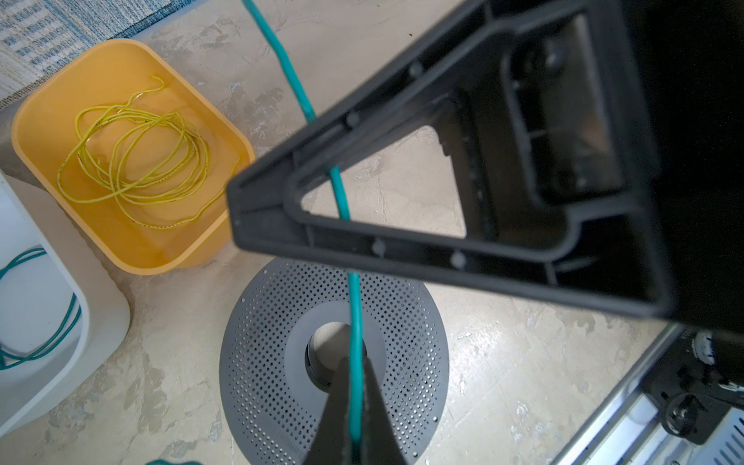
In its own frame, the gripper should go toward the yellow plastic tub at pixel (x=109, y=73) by 28.8 centimeters to the left and 10.0 centimeters up.
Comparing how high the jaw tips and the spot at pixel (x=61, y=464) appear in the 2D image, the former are higher.
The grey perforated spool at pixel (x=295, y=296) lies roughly 15.4 centimeters from the fingertips.
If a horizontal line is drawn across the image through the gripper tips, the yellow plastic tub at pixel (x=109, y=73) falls above it.
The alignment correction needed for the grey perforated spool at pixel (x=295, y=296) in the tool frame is 5.4 centimeters to the left and 7.3 centimeters down.
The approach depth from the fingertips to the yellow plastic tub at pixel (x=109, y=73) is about 29.3 centimeters.
